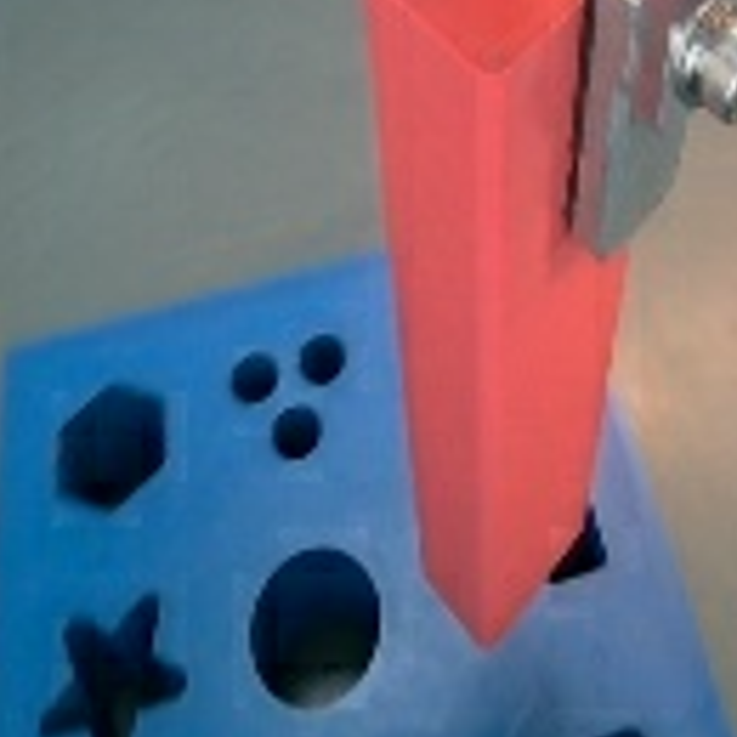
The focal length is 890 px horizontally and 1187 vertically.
[request] Measure how far the surface at [722, 473] and the surface at [291, 524] are from each other. Use centimetres.
[reply] 18.3
[request] The surface at [93, 121] is how far from the camera (centimetres)?
[reply] 50.2
[request] Distance of the surface at [291, 524] from the lens (centimetres)?
[reply] 31.9
